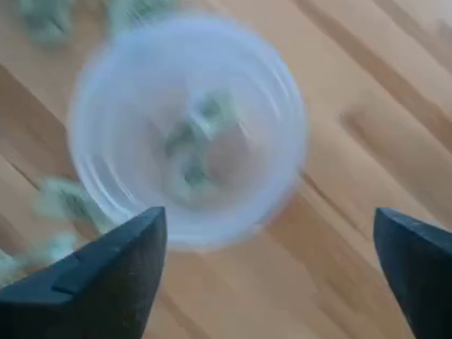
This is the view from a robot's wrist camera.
### Camera view: the packet seen at (199, 137) left or right of the gripper?
left

### What's the remaining forward stroke to the packet seen at (199, 137) (metres)?
roughly 0.133 m

